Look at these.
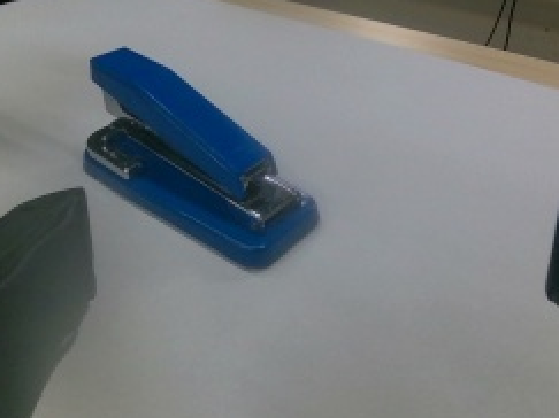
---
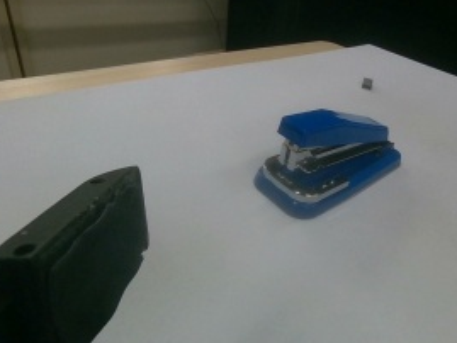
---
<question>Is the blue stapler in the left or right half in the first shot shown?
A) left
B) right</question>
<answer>A) left</answer>
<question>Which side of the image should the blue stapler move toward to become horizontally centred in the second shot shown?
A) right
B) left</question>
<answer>B) left</answer>
